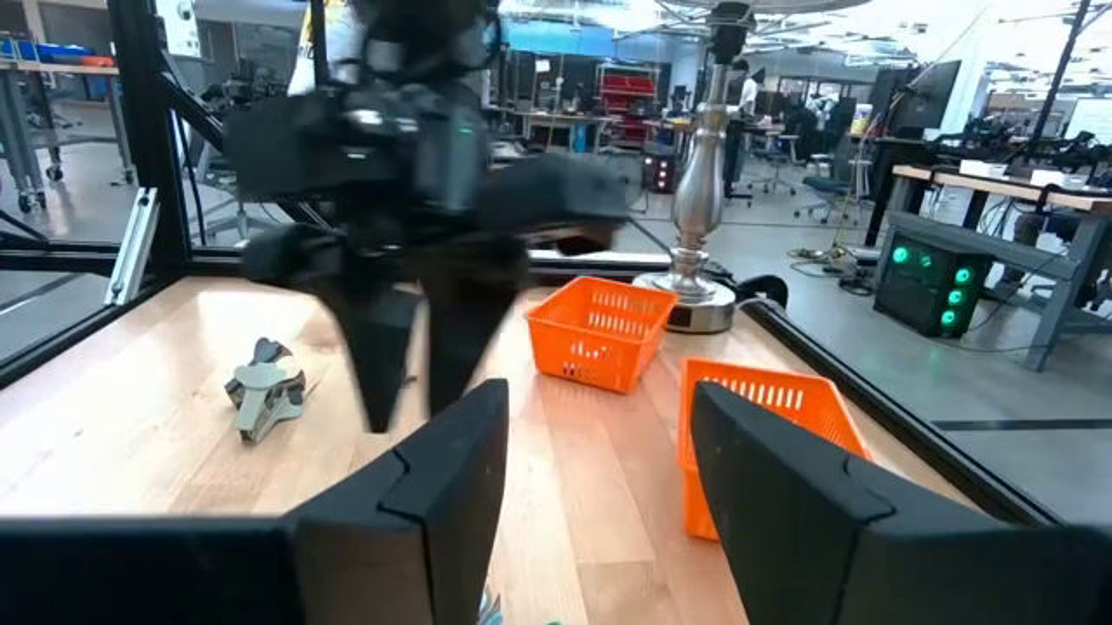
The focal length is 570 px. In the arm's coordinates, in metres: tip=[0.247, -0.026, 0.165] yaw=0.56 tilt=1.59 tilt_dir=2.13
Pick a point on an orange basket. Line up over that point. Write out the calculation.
Orange basket: pixel (796, 396)
Spot straight below the gripper: below the picture
Offset right in the picture ≈ 0.186 m
Offset up in the picture ≈ 0.289 m
Picture right, in the arm's axes = (cos(yaw), sin(yaw)) = (cos(0.56), sin(0.56)) = (0.847, 0.531)
Picture up, in the arm's axes = (-sin(yaw), cos(yaw)) = (-0.531, 0.847)
Move = offset right × picture right + offset up × picture up = 0.186 × (0.847, 0.531) + 0.289 × (-0.531, 0.847) = (0.004, 0.344) m
Target = tip + move = (0.247, -0.026) + (0.004, 0.344) = (0.251, 0.318) m
Length of the move = √(0.004² + 0.344²) = 0.344 m
Already lined up (within 0.02 m)? 0.344 ≥ 0.02, so no
